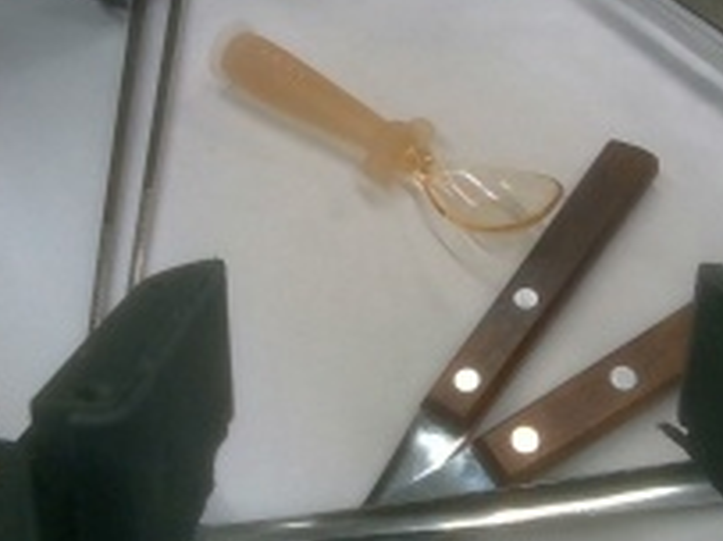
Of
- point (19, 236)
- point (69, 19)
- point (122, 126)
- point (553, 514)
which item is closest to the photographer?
point (553, 514)

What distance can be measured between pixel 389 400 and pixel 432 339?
20mm

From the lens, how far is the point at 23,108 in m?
0.27

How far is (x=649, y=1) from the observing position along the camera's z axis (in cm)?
26.4

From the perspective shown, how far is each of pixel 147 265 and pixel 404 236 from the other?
0.244 feet

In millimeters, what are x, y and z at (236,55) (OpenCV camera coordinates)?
(-41, -71, 256)

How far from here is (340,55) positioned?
0.27 meters

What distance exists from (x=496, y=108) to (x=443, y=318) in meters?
0.08

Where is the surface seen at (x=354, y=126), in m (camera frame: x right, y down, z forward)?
(-0.002, -0.045, 0.240)

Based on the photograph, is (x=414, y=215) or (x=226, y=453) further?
(x=414, y=215)

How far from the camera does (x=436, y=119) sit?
0.804 ft

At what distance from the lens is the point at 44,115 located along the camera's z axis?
0.27m

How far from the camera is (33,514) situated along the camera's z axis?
0.06 metres

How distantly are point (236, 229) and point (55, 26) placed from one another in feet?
0.43

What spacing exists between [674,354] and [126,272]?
5.87 inches

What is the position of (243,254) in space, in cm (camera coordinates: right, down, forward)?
(-3.3, -0.5, 22.3)

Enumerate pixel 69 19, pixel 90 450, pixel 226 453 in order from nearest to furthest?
pixel 90 450 → pixel 226 453 → pixel 69 19

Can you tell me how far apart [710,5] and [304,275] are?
159 mm

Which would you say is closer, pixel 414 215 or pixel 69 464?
pixel 69 464

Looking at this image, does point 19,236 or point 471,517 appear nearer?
point 471,517

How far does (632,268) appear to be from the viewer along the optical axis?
204 mm

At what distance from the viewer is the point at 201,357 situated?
89mm

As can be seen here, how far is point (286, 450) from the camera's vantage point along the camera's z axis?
0.19m
